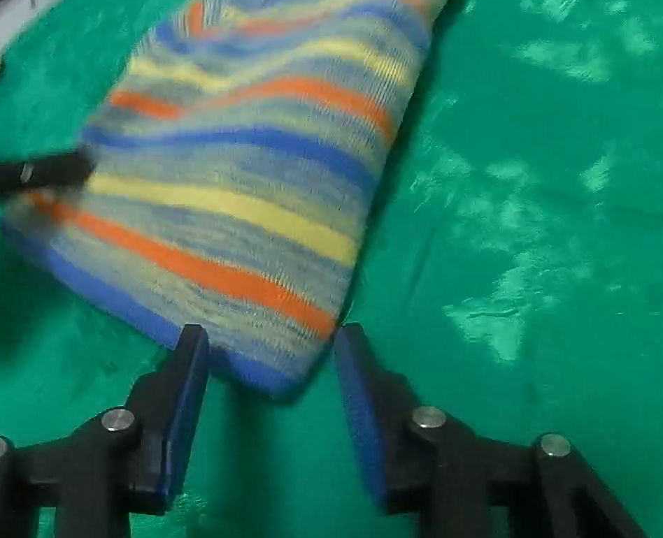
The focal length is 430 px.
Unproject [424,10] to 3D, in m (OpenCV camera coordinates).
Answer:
(0.040, -0.100, 0.145)

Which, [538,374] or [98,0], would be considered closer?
[538,374]

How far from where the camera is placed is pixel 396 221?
124mm

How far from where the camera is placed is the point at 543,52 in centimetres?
13.8

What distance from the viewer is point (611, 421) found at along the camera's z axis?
0.261 feet

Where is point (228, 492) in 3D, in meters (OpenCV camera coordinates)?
(-0.024, 0.058, 0.098)

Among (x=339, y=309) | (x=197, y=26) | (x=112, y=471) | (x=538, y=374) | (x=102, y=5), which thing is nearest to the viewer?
(x=112, y=471)

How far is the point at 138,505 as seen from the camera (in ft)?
0.200

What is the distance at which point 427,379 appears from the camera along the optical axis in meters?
0.099

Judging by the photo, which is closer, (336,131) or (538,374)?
(538,374)

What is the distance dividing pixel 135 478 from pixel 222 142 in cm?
10.4

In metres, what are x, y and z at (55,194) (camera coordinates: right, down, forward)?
(-0.120, -0.031, 0.159)

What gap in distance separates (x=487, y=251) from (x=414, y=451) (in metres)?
0.059

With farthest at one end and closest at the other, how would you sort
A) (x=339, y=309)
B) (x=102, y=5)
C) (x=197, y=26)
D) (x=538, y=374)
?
(x=102, y=5) > (x=197, y=26) > (x=339, y=309) > (x=538, y=374)

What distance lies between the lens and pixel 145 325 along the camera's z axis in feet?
0.395

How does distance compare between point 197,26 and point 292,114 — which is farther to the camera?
point 197,26

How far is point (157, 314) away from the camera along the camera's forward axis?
118 mm

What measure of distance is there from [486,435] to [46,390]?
5.75 inches

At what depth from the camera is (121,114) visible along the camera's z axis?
17.8cm

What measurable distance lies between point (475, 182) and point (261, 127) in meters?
0.067

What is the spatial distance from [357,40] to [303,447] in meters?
0.126

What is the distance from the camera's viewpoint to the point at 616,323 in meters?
0.089

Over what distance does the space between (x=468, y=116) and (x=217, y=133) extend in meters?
0.085
